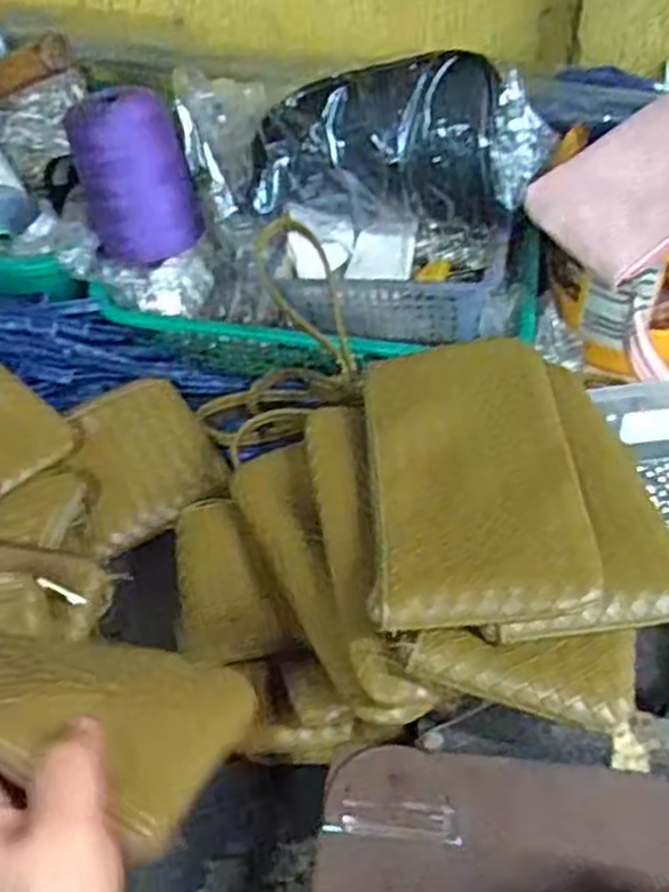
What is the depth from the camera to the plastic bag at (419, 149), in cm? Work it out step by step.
Edge pixels: (260, 125), (552, 145)
True span across the line of sight: about 21.4 cm
Span in the image = sqrt((552 - 260)^2 + (145 - 125)^2) = 293 px
Focal length: about 850 px
Depth = focal length * true span / span in the image = 850 * 21.4 / 293 = 62.1 cm
